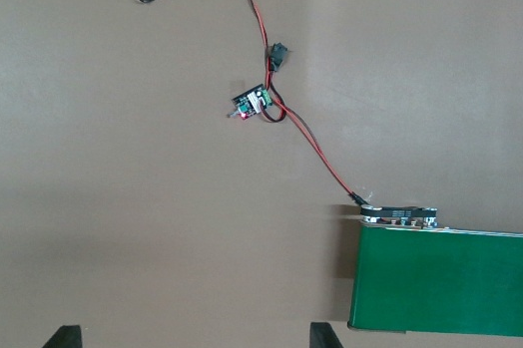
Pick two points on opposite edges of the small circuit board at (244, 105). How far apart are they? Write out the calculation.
Physical span ≈ 6.7 cm
Endpoints: (227, 114), (269, 94)
Span in the image = √((269 − 227)² + (114 − 94)²) = 47 px
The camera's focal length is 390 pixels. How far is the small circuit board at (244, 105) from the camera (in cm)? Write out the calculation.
Depth = focal length × physical span ÷ span in the image = 390 × 6.7 ÷ 47 = 55.6 cm
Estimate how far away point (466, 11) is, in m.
0.562
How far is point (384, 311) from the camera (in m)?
0.546
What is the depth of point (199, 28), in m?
0.556
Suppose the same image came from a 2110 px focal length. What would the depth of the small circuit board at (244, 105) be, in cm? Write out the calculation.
Depth = focal length × physical span ÷ span in the image = 2110 × 6.7 ÷ 47 = 300.8 cm
